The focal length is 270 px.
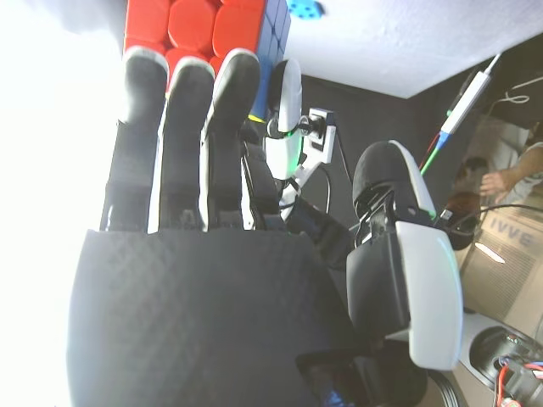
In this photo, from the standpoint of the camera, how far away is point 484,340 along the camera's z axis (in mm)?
464

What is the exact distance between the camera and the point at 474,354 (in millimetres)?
461
